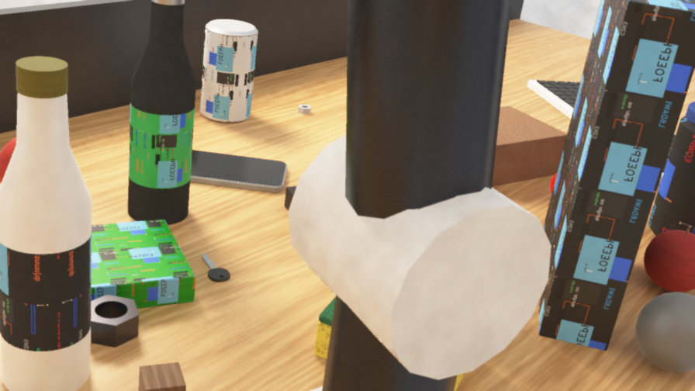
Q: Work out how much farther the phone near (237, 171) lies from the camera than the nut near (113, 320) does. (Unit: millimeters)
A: 310
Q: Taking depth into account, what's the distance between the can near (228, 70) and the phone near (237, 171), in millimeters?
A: 178
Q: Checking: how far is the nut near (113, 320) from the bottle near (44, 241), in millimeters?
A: 129
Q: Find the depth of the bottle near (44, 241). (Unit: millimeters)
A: 545
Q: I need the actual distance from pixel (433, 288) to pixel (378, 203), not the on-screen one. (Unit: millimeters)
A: 51
